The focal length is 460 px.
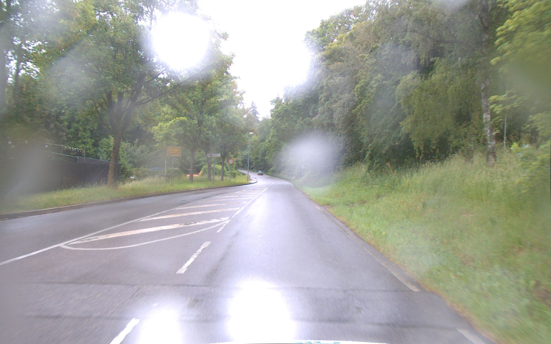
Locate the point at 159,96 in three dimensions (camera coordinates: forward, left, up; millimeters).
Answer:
(26376, 6849, 3951)

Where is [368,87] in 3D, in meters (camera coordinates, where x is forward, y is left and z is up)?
(28.64, -5.47, 4.85)

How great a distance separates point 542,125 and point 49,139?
245 feet

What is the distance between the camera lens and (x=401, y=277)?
22.6ft

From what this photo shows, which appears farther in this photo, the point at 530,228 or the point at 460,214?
the point at 460,214

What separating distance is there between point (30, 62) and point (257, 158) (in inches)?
1673

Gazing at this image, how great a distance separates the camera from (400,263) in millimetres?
7856

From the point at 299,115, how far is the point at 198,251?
47.7m

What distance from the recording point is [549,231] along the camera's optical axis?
8.56m

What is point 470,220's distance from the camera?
448 inches

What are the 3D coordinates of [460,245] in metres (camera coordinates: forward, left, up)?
(9.65, -3.75, -1.52)

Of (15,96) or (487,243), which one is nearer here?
(487,243)

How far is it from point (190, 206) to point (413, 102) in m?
10.4

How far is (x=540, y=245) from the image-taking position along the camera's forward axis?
8.26 metres

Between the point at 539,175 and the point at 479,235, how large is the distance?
1.83 meters

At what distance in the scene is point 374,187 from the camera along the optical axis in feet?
84.4

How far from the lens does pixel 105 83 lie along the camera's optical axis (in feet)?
75.0

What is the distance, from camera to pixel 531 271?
285 inches

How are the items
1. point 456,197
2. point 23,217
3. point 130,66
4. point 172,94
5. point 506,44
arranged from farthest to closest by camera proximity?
1. point 172,94
2. point 130,66
3. point 456,197
4. point 23,217
5. point 506,44

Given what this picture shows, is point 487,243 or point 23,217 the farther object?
point 23,217

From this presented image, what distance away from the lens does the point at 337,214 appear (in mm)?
16668

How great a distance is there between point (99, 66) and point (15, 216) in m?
11.5

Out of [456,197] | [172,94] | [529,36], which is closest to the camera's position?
[529,36]
